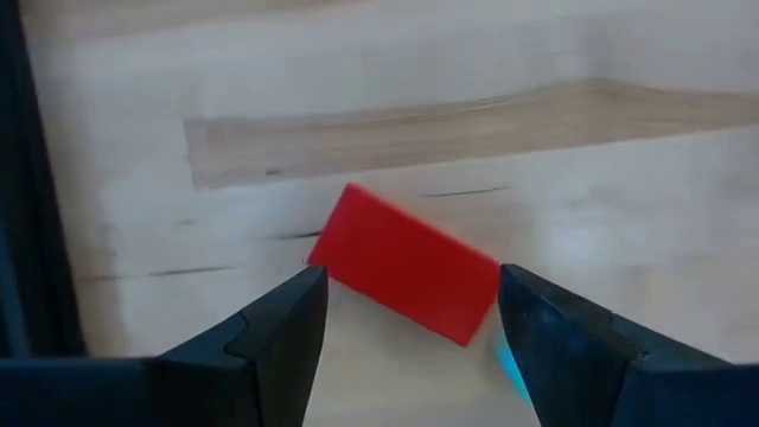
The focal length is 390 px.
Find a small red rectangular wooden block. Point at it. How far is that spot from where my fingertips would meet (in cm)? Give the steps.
Where the fingertips would meet: pixel (417, 284), depth ≈ 11.0 cm
Small red rectangular wooden block: pixel (403, 261), depth ≈ 12.3 cm
Ahead = object depth - fingertip depth = 12.3 - 11.0 = 1.3 cm
Right of the fingertips ≈ -0.3 cm
Down from the fingertips ≈ -0.5 cm
Distance = sqrt(ahead^2 + right^2 + down^2) = sqrt(1.3^2 + (-0.3)^2 + (-0.5)^2) = 1.4 cm
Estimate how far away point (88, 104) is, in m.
0.139
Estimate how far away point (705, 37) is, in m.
0.130
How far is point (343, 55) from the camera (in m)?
0.134
